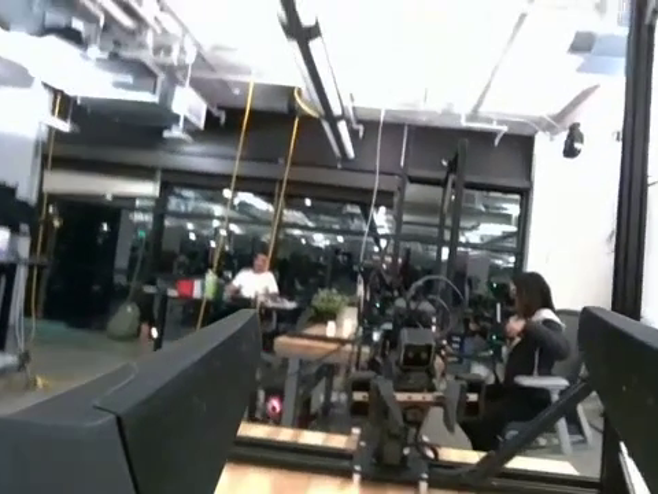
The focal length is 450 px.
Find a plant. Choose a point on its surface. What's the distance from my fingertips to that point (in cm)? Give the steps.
Where the fingertips would meet: at (425, 329), depth ≈ 11.0 cm
Plant: at (328, 302), depth ≈ 320.9 cm
Ahead = object depth - fingertip depth = 320.9 - 11.0 = 309.9 cm
Right of the fingertips ≈ -41.6 cm
Down from the fingertips ≈ 34.9 cm
Straight-line distance = √(ahead² + right² + down²) = √(309.9² + (-41.6)² + 34.9²) = 314.6 cm
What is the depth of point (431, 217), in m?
4.732
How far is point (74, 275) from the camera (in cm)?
460.6
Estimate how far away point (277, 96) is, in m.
5.182
